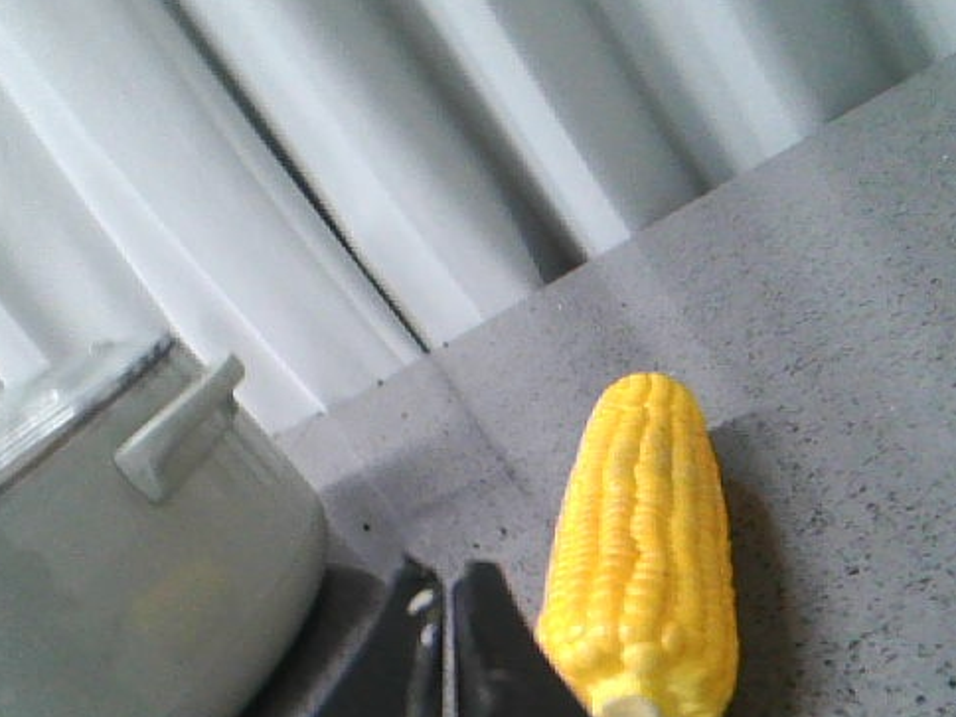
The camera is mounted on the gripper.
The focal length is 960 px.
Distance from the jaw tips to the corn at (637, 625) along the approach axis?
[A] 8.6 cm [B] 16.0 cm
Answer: [A]
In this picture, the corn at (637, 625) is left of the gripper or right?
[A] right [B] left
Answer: [A]
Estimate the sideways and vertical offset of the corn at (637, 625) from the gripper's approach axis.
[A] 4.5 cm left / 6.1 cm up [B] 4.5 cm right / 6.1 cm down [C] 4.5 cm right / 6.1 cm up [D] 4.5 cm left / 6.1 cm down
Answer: [B]
